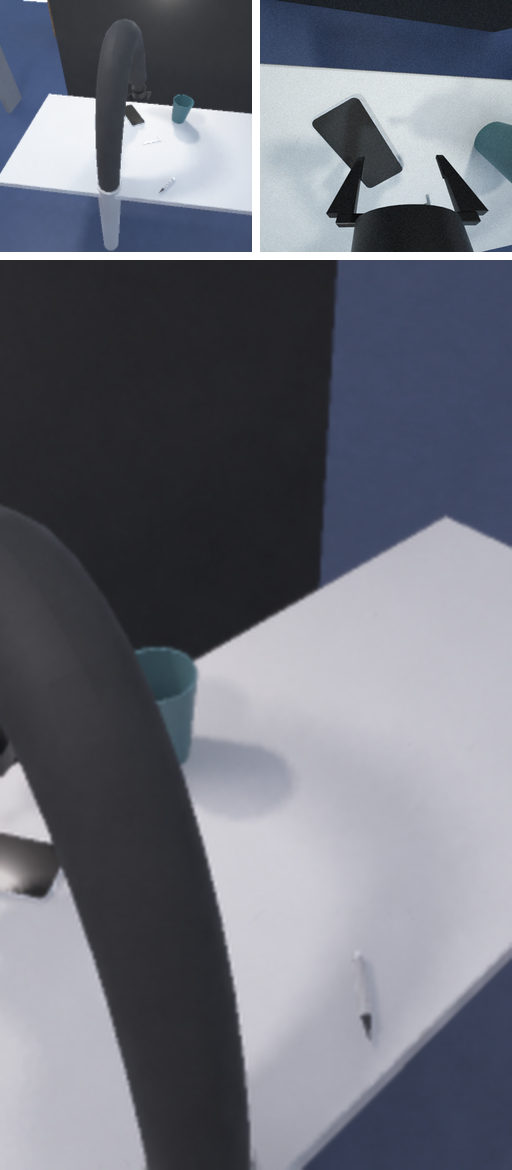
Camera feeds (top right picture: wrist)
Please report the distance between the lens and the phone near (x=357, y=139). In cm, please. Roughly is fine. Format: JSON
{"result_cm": 19}
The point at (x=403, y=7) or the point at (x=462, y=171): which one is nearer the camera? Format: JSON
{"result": "point at (x=462, y=171)"}
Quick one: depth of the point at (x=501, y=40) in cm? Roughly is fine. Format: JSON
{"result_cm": 94}
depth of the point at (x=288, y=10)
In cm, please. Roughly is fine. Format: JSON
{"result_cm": 68}
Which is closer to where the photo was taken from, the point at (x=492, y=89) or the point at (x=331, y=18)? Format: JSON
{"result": "point at (x=492, y=89)"}
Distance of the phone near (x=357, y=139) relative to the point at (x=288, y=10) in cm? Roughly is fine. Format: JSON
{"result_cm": 88}
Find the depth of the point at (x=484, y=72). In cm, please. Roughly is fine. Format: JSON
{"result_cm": 101}
